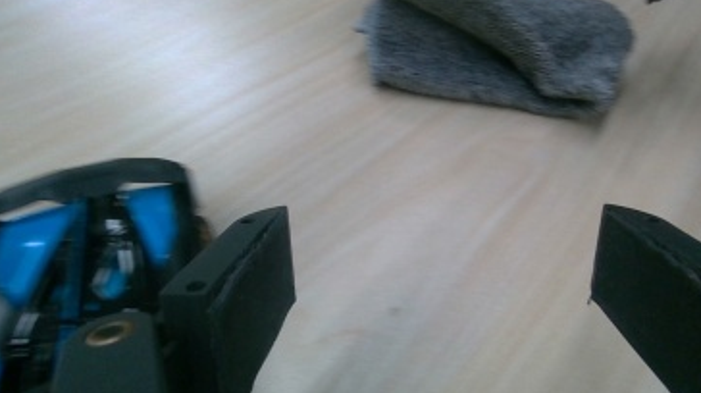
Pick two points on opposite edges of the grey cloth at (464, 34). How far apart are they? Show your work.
True size ≈ 13.7 cm
Endpoints: (365, 17), (623, 61)
Apparent size = √((623 - 365)² + (61 - 17)²) = 262 px
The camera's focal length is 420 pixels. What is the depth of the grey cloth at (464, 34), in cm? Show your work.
Depth = focal length · true size / apparent size = 420 · 13.7 / 262 = 22.0 cm
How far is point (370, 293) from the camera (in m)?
0.164
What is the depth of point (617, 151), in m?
0.220
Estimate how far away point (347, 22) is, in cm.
26.4
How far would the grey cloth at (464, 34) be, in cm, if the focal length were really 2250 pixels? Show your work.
Depth = focal length · true size / apparent size = 2250 · 13.7 / 262 = 117.7 cm
